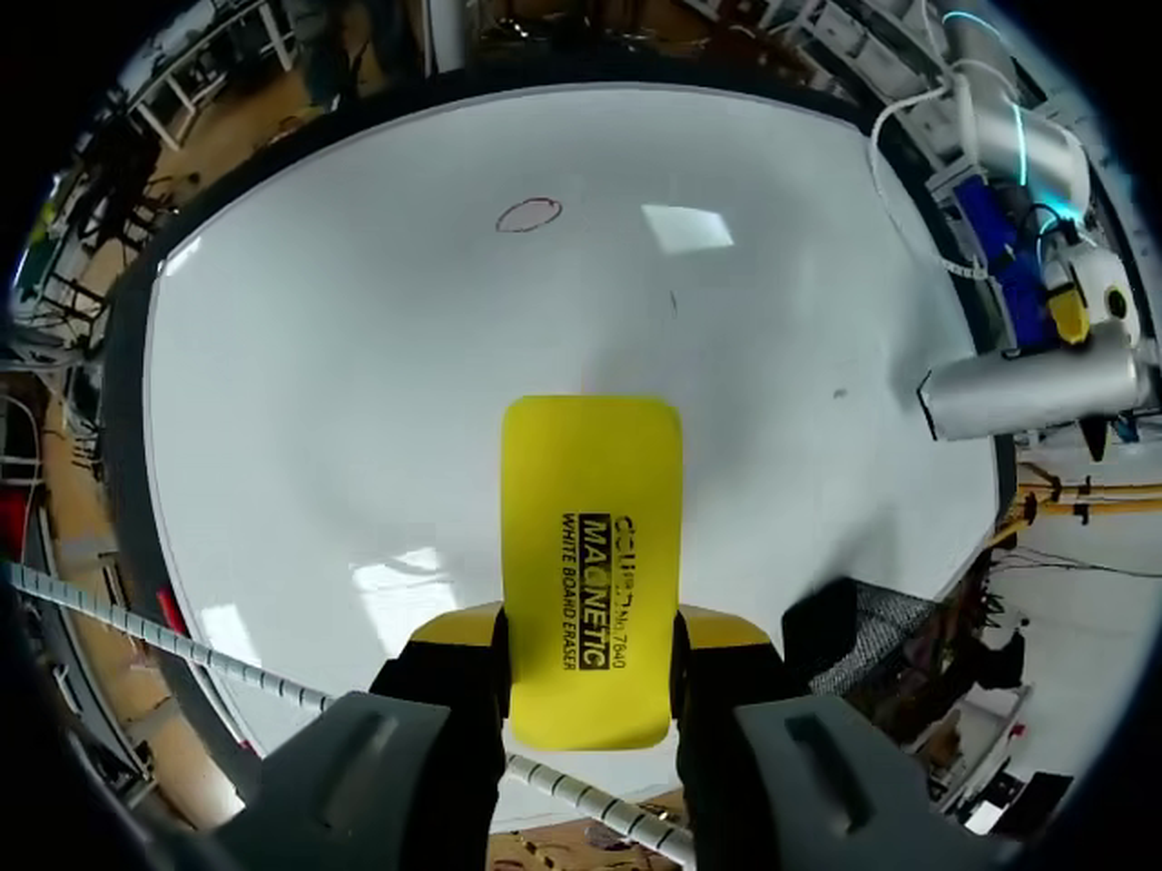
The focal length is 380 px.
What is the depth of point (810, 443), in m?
0.23
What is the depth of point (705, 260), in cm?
23.1
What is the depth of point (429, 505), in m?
0.20
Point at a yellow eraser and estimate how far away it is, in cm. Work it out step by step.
Location: (590, 463)
Endpoints: (503, 572), (678, 572)
Size in the image = 678 - 503 = 175 px
Actual size ≈ 4.5 cm
Distance from the camera = focal length * actual size / size in the image = 380 * 4.5 / 175 = 9.8 cm
